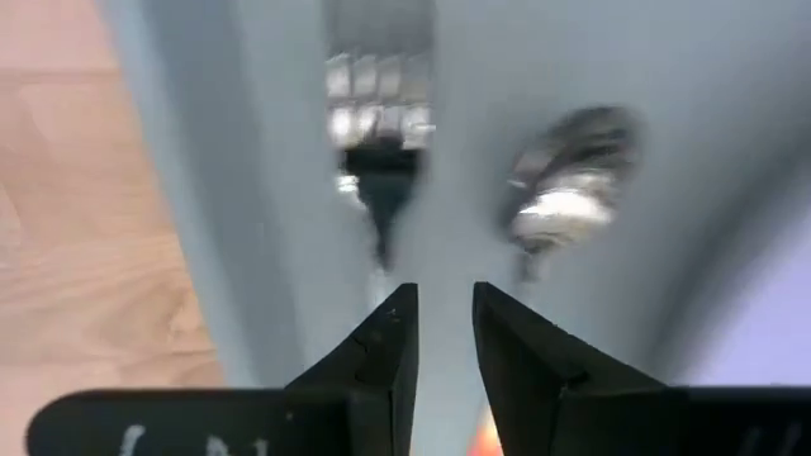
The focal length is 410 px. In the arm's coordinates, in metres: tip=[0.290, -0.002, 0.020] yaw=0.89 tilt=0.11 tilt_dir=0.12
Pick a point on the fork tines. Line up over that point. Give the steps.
Fork tines: at (378, 103)
Going straight down, the gripper lands at: (429, 245)
Gap right in the image ~ -0.016 m
Gap up in the image ~ 0.048 m
Image right, in the arm's axes = (cos(yaw), sin(yaw)) = (cos(0.89), sin(0.89)) = (0.629, 0.777)
Image up, in the arm's axes = (-sin(yaw), cos(yaw)) = (-0.777, 0.629)
Move = gap right * image right + gap up * image up = -0.016 * (0.629, 0.777) + 0.048 * (-0.777, 0.629) = (-0.047, 0.018) m
Target = tip + move = (0.290, -0.002) + (-0.047, 0.018) = (0.243, 0.016) m
Length of the move = sqrt((-0.047)**2 + 0.018**2) = 0.050 m
Lined up before moving (within 0.02 m)? 0.050 >= 0.02, so no
